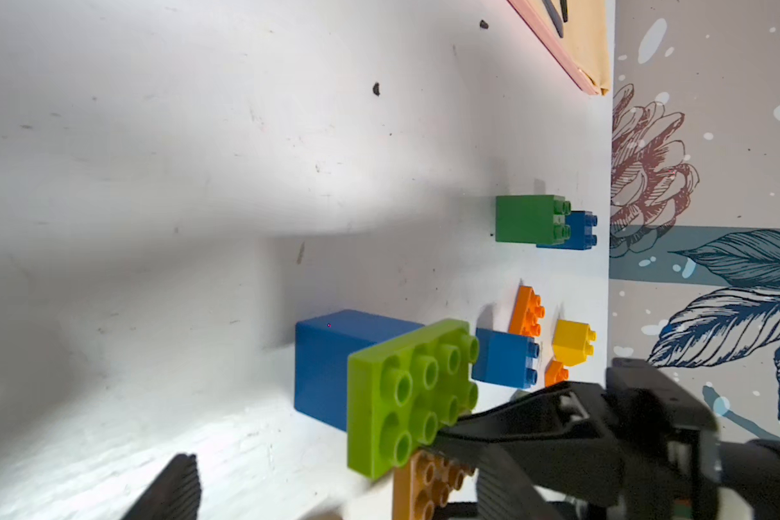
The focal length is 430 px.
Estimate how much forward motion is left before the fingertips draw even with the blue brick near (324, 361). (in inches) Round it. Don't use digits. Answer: Two inches
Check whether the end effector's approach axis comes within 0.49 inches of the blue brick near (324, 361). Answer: No
